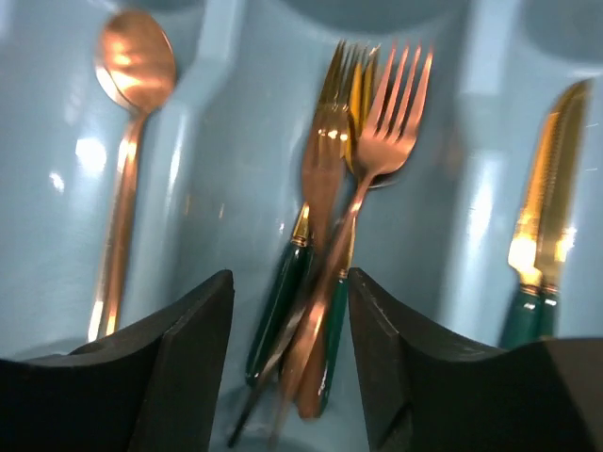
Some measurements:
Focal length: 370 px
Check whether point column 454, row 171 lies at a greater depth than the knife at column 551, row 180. no
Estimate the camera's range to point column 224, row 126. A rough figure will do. Close to 17 cm.
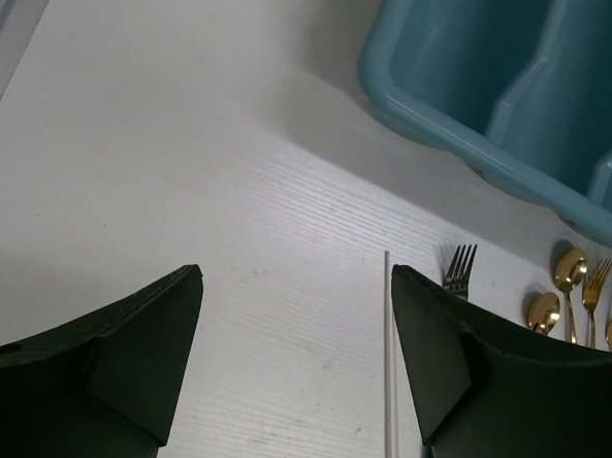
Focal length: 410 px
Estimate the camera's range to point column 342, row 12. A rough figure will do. Close to 34 cm.
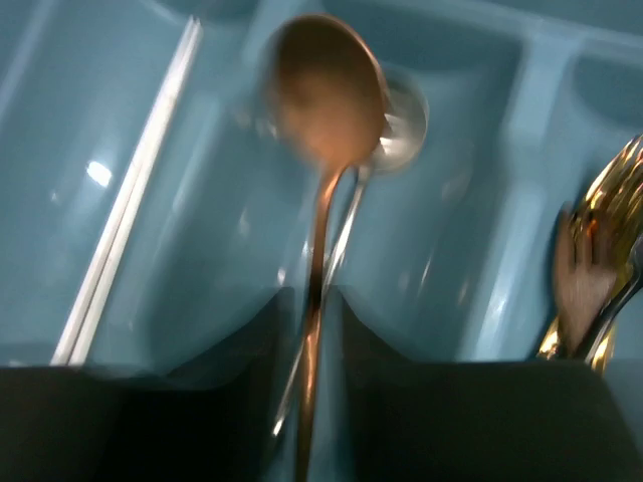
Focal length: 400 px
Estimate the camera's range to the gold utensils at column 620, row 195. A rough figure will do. Close to 18 cm.
